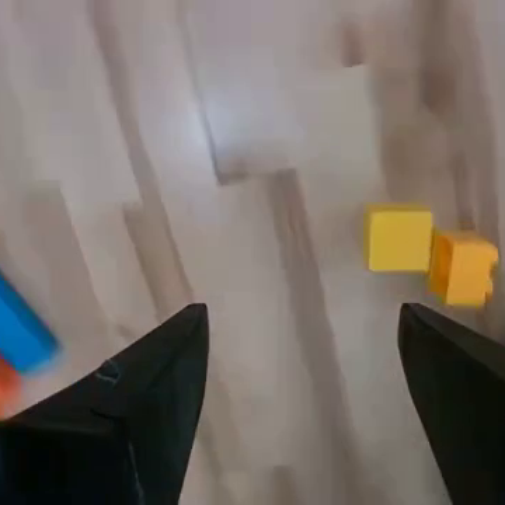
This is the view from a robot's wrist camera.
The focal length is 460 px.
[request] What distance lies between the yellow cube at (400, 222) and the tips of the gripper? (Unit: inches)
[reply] roughly 5.0 in
